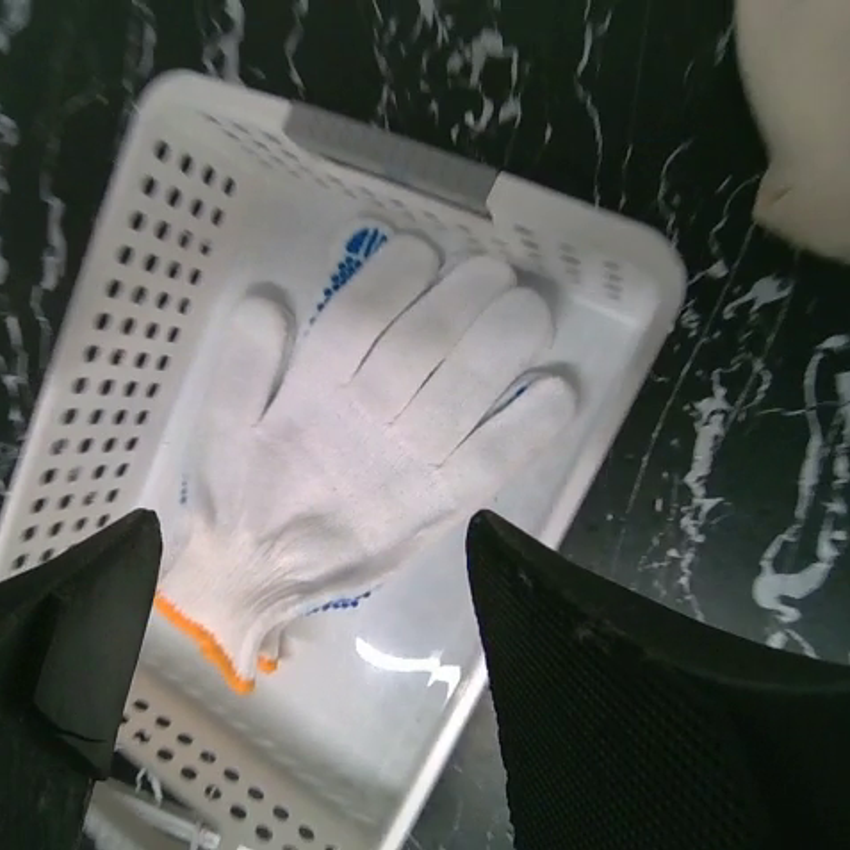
In camera coordinates, the white glove @ (350, 449) has a depth of thirty-one centimetres.
